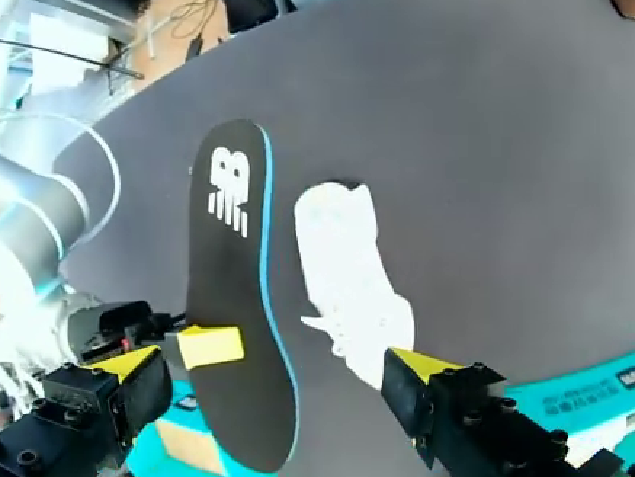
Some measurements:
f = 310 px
Tell me the distance between the insole seen at column 241, row 301 and the sneaker seen at column 350, row 279.
A) 8 centimetres
B) 18 centimetres
C) 12 centimetres
B) 18 centimetres
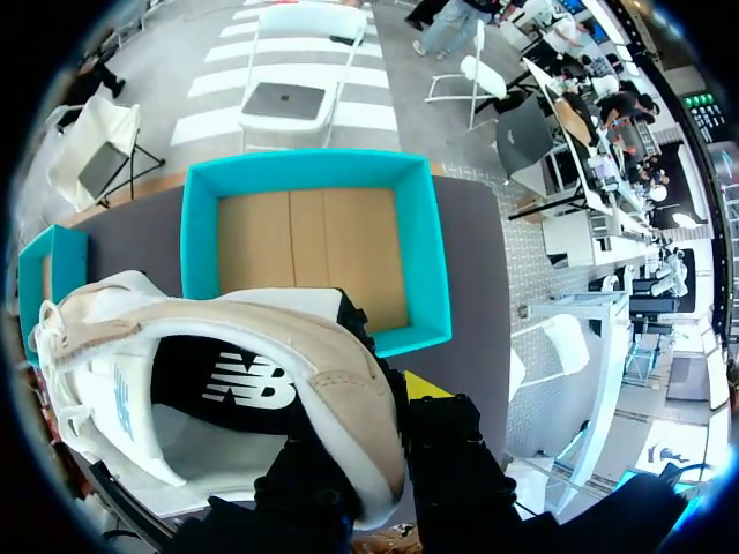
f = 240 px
Tell me the distance between the surface at column 457, row 173 and the surface at column 454, row 357.
A) 47 centimetres
B) 27 centimetres
C) 141 centimetres
D) 81 centimetres
C) 141 centimetres
